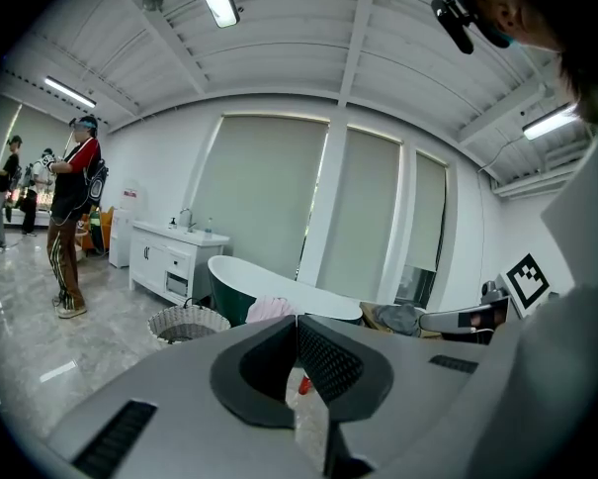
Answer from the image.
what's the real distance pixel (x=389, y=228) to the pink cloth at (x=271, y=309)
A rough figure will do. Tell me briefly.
That's roughly 1.5m.
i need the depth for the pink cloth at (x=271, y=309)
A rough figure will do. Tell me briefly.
0.8m or so.
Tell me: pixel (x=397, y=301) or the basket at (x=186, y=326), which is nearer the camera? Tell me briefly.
The basket at (x=186, y=326) is the nearer one.
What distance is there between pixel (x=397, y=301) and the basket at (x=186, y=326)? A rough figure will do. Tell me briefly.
Somewhere around 2.2m.
